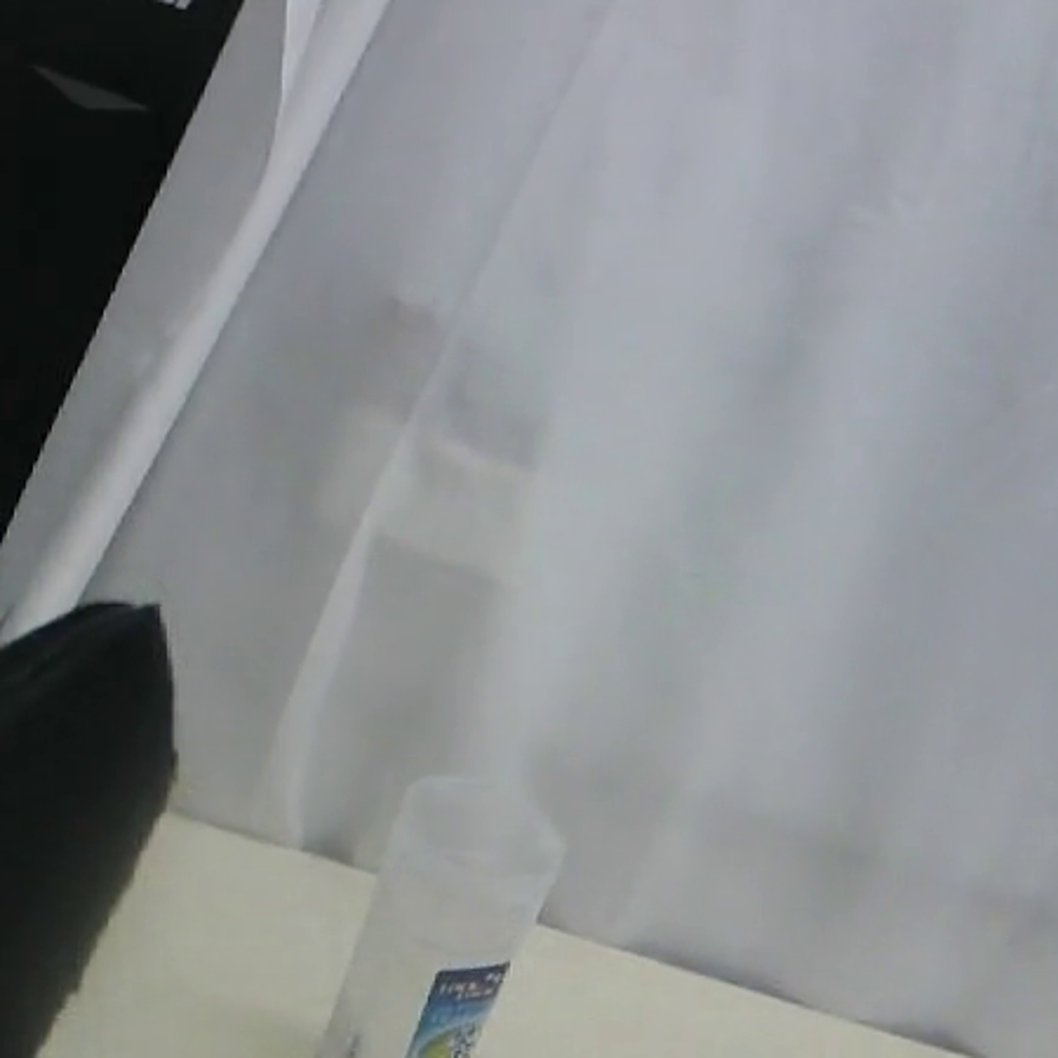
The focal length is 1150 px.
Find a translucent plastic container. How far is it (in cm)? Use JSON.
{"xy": [473, 859], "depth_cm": 53.8}
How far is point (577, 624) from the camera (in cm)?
73.0
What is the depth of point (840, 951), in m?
0.803
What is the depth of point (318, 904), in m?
0.718
